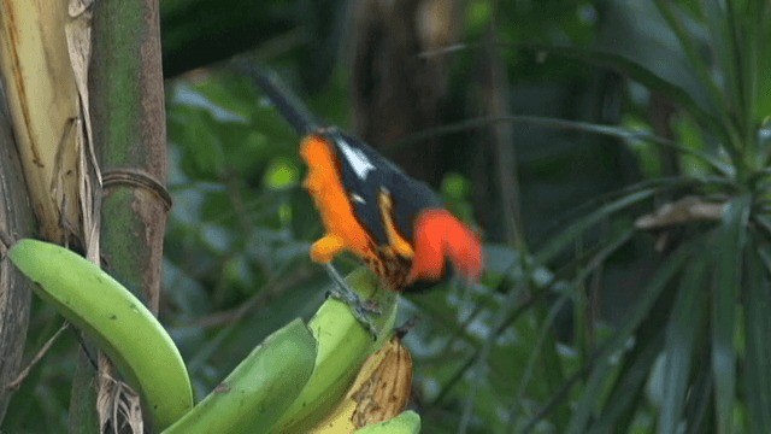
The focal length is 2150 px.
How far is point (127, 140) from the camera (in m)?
1.34
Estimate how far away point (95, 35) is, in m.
1.35
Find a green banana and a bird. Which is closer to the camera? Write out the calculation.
Green banana: at (111, 323), depth ≈ 126.2 cm
Bird: at (374, 207), depth ≈ 151.8 cm
Comparison: 126.2 < 151.8
Closer to the camera: green banana
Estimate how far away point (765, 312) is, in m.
1.79
